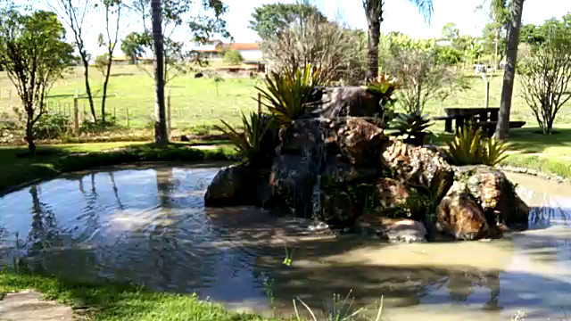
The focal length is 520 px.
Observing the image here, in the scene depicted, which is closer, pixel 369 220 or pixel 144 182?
pixel 369 220

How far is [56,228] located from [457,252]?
5.35 meters

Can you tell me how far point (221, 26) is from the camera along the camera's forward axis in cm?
1914

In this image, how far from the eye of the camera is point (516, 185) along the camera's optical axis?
800 cm

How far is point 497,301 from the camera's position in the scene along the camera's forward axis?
15.4 feet

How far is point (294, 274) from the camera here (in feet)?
17.9

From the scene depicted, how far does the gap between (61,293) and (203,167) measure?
8.16 metres

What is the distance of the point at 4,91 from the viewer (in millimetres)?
26531

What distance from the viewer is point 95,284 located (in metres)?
4.63

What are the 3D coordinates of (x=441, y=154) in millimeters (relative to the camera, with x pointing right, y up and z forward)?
(2508, 93, 8320)

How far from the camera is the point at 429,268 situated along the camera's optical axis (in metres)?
5.66

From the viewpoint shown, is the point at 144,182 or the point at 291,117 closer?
the point at 291,117

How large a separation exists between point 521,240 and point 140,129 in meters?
13.3

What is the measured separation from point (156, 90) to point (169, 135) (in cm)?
241

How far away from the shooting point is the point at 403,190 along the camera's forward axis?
25.3 ft

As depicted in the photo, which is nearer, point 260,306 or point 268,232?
point 260,306

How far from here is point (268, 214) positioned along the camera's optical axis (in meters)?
8.31

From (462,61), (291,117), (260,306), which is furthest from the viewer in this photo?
(462,61)

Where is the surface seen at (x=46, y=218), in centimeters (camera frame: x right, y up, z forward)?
(-360, -87, 778)

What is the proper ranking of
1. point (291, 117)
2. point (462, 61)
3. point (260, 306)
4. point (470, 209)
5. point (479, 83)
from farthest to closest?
point (462, 61)
point (479, 83)
point (291, 117)
point (470, 209)
point (260, 306)

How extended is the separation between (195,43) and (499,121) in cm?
1112

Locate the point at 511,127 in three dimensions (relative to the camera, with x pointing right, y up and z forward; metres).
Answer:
(7.33, 1.08, 16.73)

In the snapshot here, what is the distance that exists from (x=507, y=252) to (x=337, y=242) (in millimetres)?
2062
